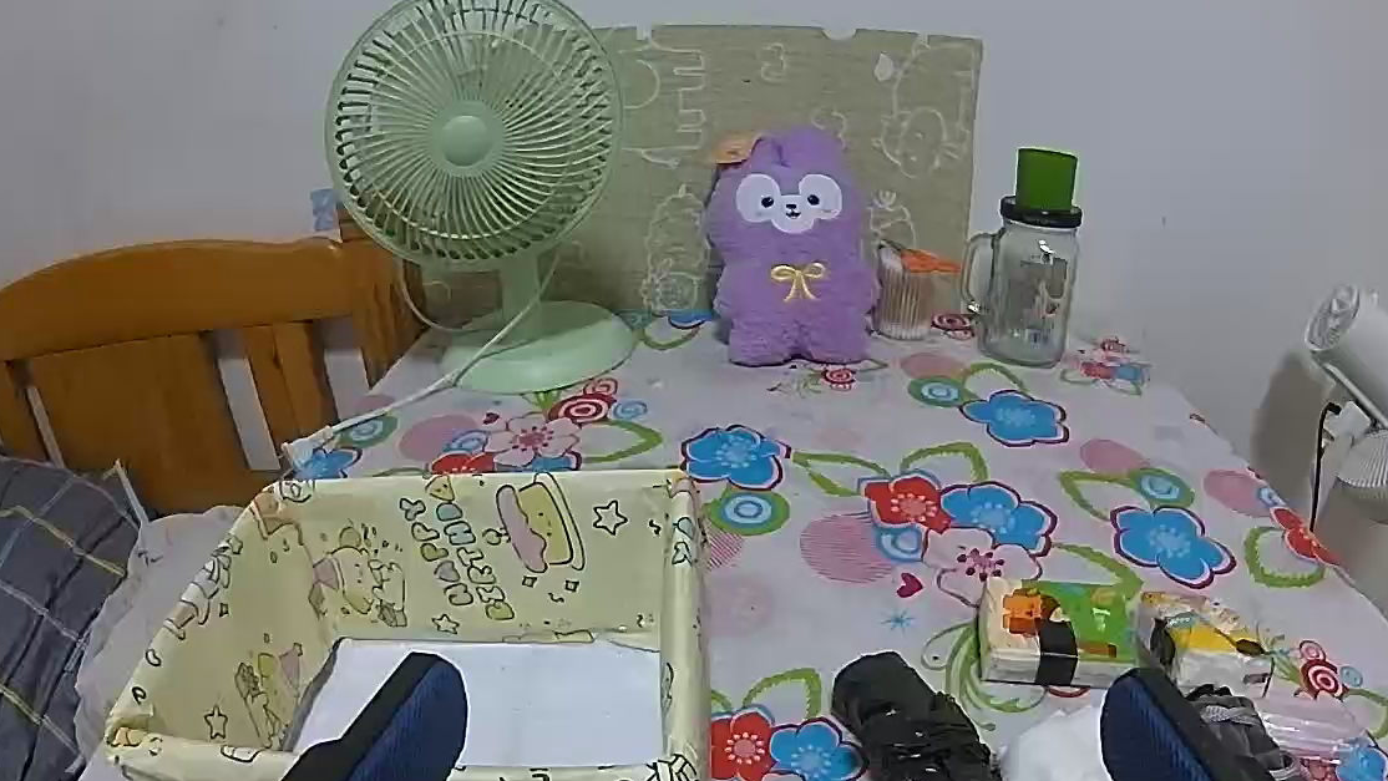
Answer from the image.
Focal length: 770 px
From this photo, how wide is the purple plush at column 795, row 294 (inches)?
approximately 4.8 inches
Need depth of the yellow printed fabric box at column 573, row 558 from the camera. I need it in inches.
approximately 12.4 inches
